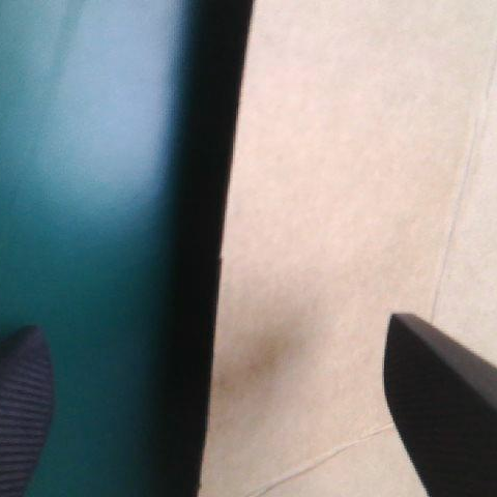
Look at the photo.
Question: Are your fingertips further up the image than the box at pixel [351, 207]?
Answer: no

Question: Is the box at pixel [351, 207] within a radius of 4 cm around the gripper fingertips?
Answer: no

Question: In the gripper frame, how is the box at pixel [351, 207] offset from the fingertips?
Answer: right 3.6 cm, up 2.7 cm, forward 3.0 cm

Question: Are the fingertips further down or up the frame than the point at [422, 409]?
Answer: up

